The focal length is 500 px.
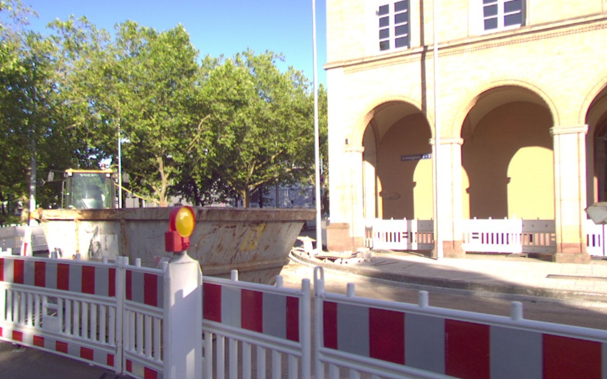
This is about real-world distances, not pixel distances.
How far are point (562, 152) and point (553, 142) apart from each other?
15.8 inches

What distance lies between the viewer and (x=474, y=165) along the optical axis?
17290 millimetres

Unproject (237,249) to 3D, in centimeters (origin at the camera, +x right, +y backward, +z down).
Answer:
(-71, -526, 63)

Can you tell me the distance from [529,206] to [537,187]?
647mm

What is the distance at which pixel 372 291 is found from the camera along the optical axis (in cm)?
1052

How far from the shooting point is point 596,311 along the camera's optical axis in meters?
8.64

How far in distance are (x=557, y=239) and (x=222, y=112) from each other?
2327cm

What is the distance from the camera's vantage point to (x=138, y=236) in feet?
17.2

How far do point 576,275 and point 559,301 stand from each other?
2.35 meters

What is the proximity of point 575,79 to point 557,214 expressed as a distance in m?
4.62

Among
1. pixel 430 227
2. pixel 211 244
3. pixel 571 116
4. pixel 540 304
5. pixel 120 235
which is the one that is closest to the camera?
pixel 211 244

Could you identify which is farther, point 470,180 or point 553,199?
point 470,180

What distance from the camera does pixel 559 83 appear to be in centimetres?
1332

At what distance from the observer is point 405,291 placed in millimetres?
10629

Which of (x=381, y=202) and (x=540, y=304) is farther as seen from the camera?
(x=381, y=202)

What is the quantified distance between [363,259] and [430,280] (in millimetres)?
3394

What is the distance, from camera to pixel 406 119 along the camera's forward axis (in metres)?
18.4

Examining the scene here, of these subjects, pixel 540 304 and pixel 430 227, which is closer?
pixel 540 304

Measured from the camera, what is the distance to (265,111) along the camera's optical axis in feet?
132

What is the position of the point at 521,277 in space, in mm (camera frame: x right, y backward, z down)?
(4609, -10909, 1832)

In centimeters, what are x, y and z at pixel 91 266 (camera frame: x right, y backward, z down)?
(-257, -580, 91)

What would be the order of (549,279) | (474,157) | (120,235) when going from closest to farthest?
(120,235)
(549,279)
(474,157)

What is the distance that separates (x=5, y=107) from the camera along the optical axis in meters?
21.4
